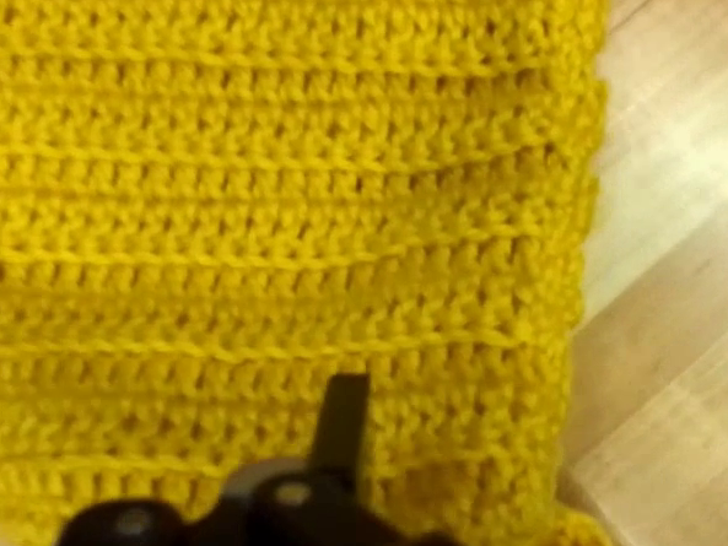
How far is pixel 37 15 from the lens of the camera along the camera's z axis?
0.757 ft

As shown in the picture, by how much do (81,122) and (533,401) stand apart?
0.13 m

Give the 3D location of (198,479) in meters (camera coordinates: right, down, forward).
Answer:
(-0.038, 0.048, 0.210)

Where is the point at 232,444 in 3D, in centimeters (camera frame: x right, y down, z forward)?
(-3.0, 4.0, 21.1)

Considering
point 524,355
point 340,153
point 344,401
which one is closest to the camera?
point 344,401

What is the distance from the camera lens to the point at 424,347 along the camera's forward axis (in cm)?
20.5

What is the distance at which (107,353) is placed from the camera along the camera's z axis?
8.63 inches

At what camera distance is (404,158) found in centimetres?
21.8

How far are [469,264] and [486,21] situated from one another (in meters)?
0.06

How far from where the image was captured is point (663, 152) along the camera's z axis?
23.2cm

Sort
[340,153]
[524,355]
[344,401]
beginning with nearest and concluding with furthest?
1. [344,401]
2. [524,355]
3. [340,153]

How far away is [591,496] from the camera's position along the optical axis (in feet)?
0.75

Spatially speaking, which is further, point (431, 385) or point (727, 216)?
point (727, 216)

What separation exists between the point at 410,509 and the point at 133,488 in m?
0.06

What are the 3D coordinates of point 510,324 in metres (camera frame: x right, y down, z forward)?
(0.033, 0.012, 0.201)

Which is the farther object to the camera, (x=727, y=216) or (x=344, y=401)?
(x=727, y=216)

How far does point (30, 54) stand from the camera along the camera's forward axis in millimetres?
229

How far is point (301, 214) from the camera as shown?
0.22 m

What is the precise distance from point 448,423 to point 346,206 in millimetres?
58

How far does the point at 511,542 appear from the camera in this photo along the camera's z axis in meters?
0.20

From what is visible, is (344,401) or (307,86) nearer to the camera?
(344,401)

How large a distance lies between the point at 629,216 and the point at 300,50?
94mm

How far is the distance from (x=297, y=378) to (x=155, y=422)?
3.5 centimetres
